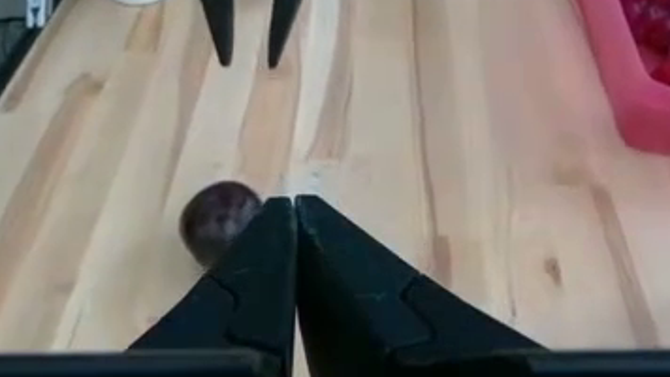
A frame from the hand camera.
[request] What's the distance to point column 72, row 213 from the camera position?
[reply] around 434 millimeters
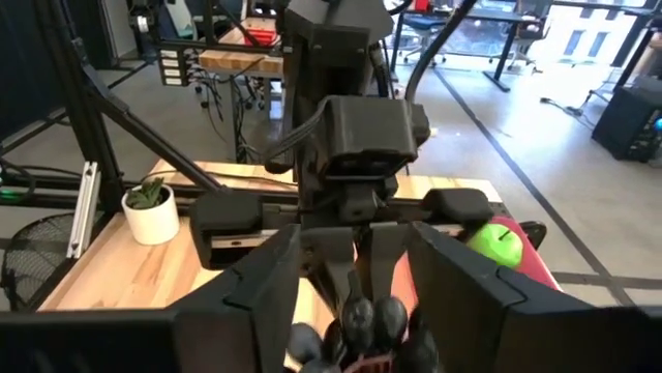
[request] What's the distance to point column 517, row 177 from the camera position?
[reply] around 2473 millimeters
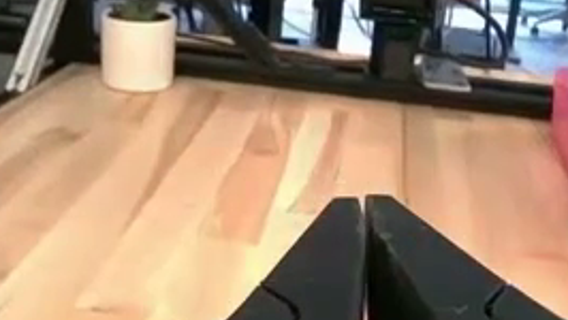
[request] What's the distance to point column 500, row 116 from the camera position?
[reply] around 737 millimeters
